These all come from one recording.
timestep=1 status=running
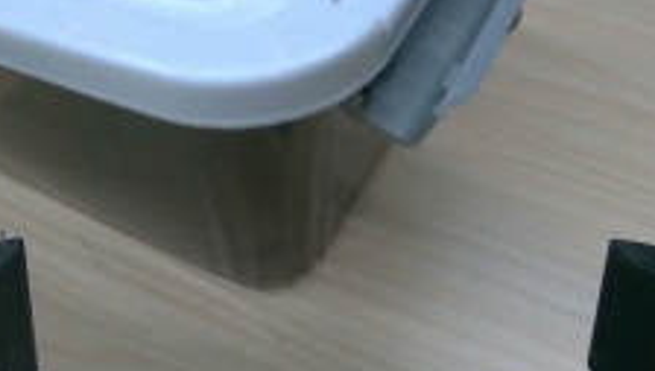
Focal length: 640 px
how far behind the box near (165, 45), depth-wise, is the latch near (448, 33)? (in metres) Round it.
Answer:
Roughly 0.04 metres.
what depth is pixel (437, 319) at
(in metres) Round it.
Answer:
0.25 metres from the camera.
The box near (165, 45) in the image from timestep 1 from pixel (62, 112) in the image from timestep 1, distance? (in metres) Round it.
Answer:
Around 0.07 metres.
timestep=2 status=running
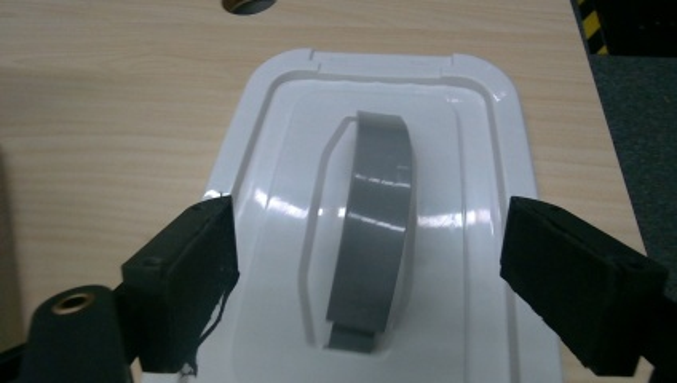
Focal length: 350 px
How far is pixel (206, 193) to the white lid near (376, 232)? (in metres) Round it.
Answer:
~0.11 metres
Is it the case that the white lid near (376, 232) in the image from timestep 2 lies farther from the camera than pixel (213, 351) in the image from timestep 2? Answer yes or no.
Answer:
no
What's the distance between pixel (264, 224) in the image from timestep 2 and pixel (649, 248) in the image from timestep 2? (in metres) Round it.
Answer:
roughly 1.01 metres
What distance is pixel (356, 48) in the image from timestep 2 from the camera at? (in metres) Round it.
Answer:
Maybe 0.25 metres.
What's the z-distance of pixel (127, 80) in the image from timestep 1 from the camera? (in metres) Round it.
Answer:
Looks like 0.14 metres.
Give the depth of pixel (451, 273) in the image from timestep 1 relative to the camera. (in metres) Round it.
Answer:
0.26 metres.
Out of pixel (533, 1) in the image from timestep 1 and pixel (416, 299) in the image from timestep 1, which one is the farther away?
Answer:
The more distant is pixel (533, 1) in the image from timestep 1.
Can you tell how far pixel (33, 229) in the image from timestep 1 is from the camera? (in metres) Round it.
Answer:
Looks like 0.27 metres.
